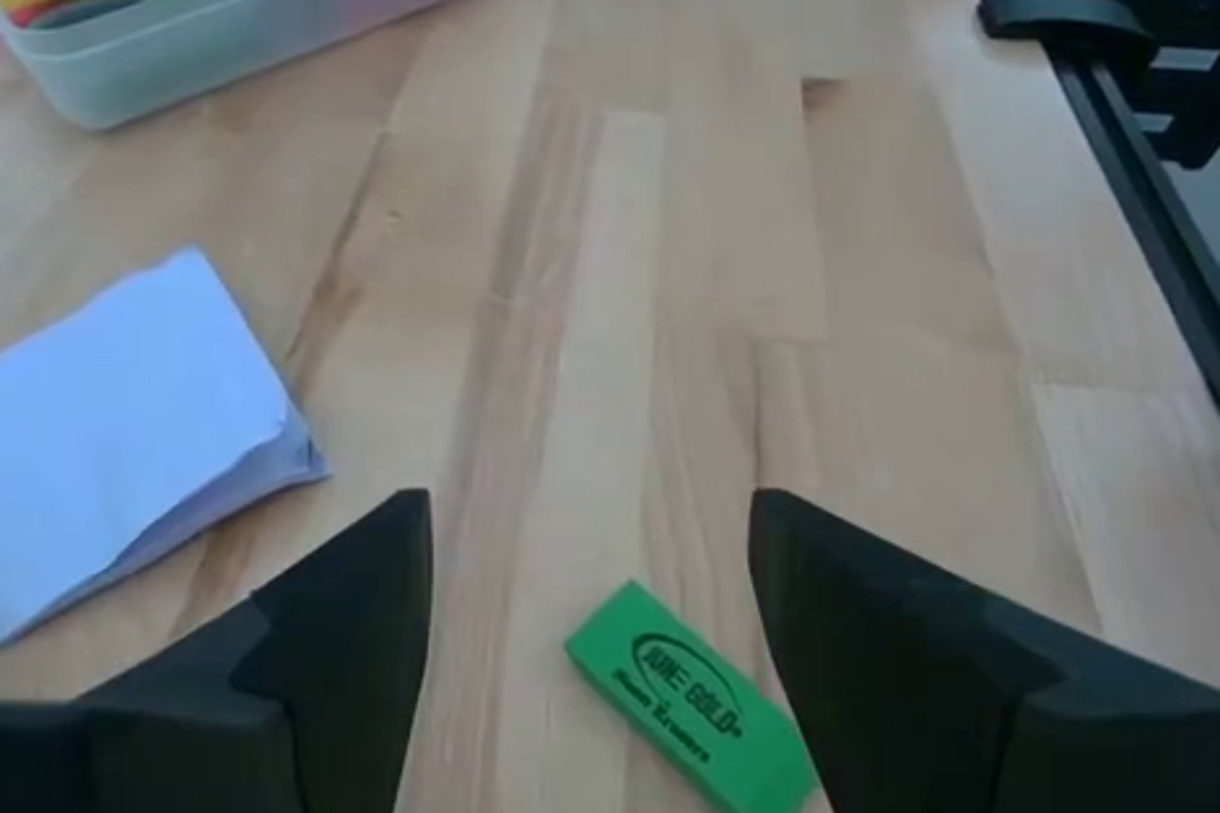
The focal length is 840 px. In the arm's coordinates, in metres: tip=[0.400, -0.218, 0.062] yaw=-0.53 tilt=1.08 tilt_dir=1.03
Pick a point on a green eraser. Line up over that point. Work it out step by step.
Green eraser: pixel (691, 705)
Going straight down, the gripper lands at: (563, 713)
Error right in the image ≈ 0.023 m
Error up in the image ≈ 0.000 m
Image right, in the arm's axes = (cos(yaw), sin(yaw)) = (cos(-0.53), sin(-0.53)) = (0.863, -0.506)
Image up, in the arm's axes = (-sin(yaw), cos(yaw)) = (0.506, 0.863)
Move = error right × image right + error up × image up = 0.023 × (0.863, -0.506) + 0.000 × (0.506, 0.863) = (0.020, -0.012) m
Goal = tip + move = (0.400, -0.218) + (0.020, -0.012) = (0.420, -0.230) m
Distance to move = √(0.020² + (-0.012)²) = 0.023 m
Lined up before moving (within 0.02 m)? 0.023 ≥ 0.02, so no
